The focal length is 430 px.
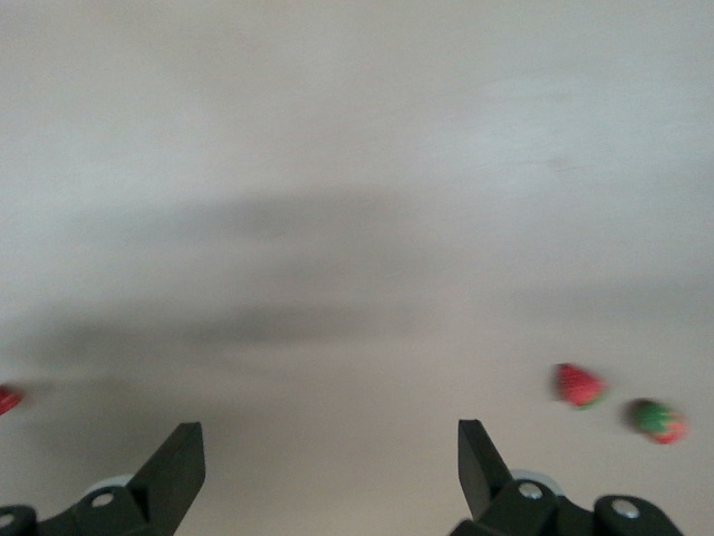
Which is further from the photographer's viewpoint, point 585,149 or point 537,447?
point 537,447

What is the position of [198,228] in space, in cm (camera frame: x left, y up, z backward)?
(14.0, 3.6, -37.3)

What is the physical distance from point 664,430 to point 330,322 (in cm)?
28.4

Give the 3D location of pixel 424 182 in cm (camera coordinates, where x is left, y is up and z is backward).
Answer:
(-5.2, 7.0, -34.8)

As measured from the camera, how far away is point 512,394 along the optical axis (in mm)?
377

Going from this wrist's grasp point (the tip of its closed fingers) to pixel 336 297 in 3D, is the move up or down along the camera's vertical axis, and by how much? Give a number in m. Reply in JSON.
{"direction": "up", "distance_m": 0.036}

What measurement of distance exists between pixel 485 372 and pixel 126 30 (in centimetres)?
41.2

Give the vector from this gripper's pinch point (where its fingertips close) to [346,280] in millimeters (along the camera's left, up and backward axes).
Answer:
(1, 50, -206)

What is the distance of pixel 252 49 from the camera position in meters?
0.340

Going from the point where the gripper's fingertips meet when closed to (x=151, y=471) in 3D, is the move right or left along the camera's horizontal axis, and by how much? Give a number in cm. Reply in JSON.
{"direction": "left", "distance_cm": 4.6}

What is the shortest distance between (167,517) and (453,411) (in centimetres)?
30.3

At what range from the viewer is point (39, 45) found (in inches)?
13.97

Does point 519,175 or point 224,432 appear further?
point 224,432

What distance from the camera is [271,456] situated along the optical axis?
411 millimetres

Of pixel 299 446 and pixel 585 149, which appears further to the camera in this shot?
pixel 299 446

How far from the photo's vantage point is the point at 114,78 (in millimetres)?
354

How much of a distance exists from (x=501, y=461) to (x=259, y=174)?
30.0 cm

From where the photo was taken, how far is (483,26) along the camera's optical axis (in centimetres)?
32.1

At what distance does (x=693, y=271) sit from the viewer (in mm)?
342

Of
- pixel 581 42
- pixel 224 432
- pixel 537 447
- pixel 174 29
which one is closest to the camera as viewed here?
pixel 581 42

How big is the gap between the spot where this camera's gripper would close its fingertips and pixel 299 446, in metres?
0.269

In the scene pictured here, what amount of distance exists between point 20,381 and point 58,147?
0.232 meters

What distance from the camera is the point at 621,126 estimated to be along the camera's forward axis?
0.325 m

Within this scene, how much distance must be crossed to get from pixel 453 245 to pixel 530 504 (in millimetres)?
270

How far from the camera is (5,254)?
39.3 centimetres

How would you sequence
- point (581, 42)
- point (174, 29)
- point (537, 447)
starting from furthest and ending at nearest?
point (537, 447)
point (174, 29)
point (581, 42)

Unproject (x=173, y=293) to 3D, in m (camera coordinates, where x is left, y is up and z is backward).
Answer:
(0.168, -0.021, -0.388)
